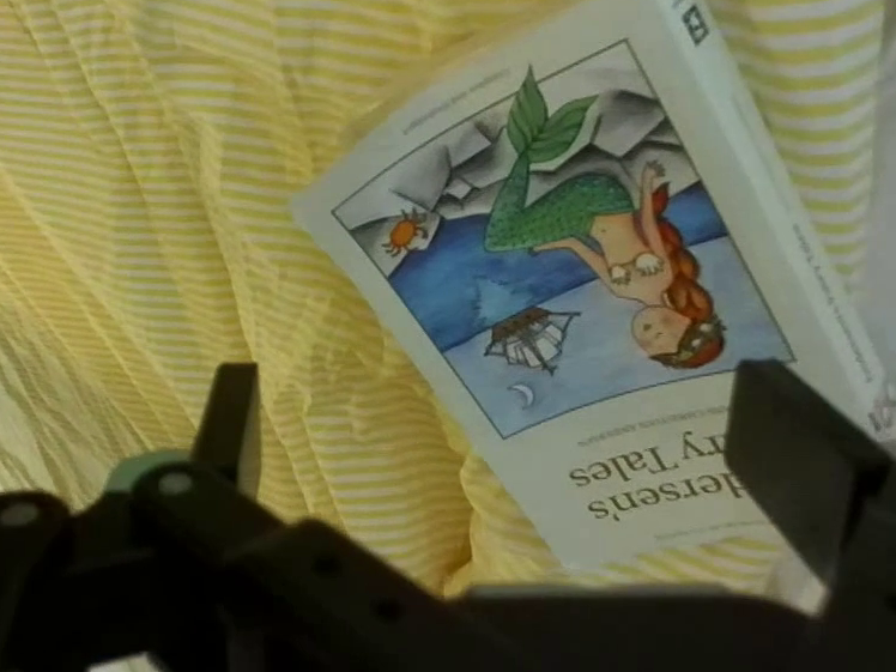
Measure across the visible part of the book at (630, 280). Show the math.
True span ~ 13.1 cm
Endpoints: (428, 379), (798, 199)
Span in pixels = sqrt((798 - 428)**2 + (379 - 199)**2) = 411 px
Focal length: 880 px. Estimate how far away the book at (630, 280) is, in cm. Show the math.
Depth = focal length * true span / span in pixels = 880 * 13.1 / 411 = 28.0 cm
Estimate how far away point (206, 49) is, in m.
0.415
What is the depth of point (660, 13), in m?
0.222
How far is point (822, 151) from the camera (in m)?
0.234
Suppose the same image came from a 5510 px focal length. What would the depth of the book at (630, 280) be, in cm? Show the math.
Depth = focal length * true span / span in pixels = 5510 * 13.1 / 411 = 175.6 cm
